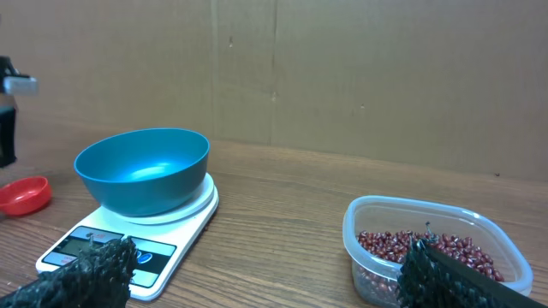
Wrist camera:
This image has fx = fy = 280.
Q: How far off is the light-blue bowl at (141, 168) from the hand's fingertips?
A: Roughly 15.7 inches.
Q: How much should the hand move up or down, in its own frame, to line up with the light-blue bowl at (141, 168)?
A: Shift 5.2 inches down.
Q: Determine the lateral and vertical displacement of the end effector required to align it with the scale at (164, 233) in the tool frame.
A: Move 5.2 inches left and 6.3 inches down.
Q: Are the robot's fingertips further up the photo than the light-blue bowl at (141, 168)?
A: No.
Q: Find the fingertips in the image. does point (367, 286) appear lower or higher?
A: In the image, point (367, 286) appears lower than the fingertips.
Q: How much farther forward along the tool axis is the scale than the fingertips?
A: 7.7 inches in the pointing direction.
